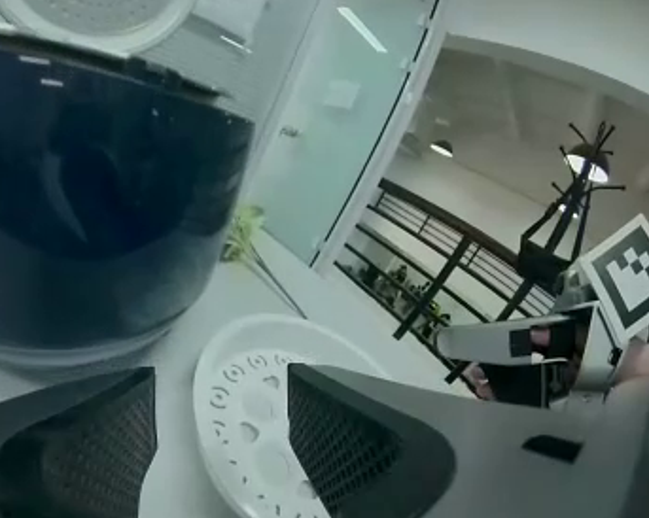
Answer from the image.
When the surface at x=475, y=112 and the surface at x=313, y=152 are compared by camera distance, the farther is the surface at x=475, y=112.
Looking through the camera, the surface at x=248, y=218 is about 48 cm away.
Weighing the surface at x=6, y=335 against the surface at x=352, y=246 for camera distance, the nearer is the surface at x=6, y=335.
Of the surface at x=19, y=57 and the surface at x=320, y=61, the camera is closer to the surface at x=19, y=57.
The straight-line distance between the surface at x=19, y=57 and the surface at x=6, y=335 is 13 cm.
